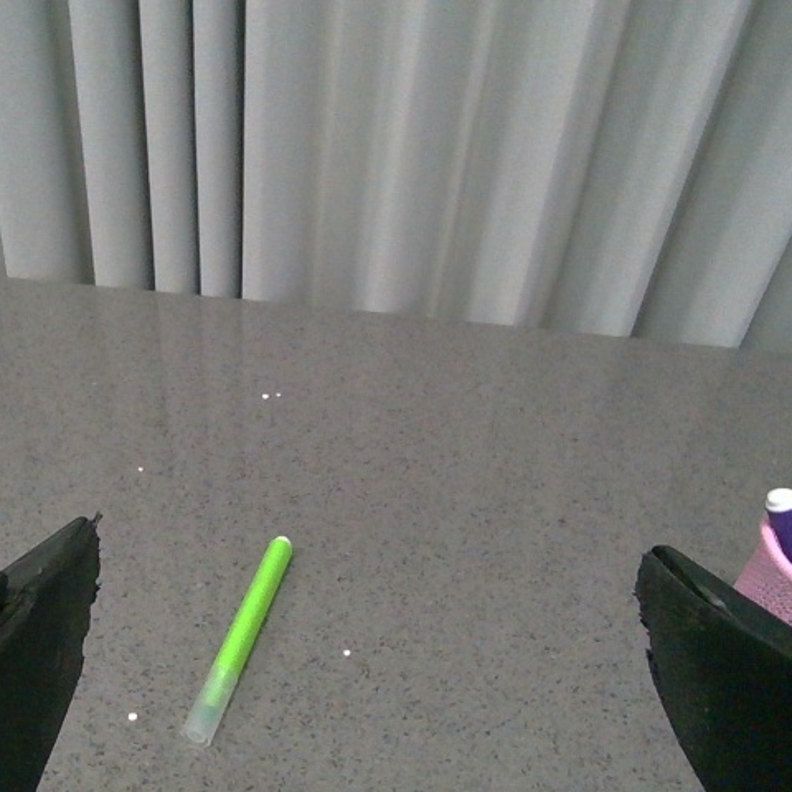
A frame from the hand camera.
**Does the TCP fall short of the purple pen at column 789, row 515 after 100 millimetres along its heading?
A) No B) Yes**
B

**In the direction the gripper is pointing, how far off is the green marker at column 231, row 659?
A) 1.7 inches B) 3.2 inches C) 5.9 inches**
C

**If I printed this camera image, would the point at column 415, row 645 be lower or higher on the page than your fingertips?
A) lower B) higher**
A

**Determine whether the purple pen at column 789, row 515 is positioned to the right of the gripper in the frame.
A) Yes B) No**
A

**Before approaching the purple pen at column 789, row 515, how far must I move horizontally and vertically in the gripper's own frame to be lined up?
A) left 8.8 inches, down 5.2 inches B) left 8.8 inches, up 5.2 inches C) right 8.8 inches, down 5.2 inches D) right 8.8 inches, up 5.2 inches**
C

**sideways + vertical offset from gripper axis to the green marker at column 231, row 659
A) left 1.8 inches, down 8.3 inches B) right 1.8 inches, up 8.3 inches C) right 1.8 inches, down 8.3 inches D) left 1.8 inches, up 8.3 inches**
A

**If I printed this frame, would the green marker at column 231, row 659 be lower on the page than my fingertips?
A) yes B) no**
A

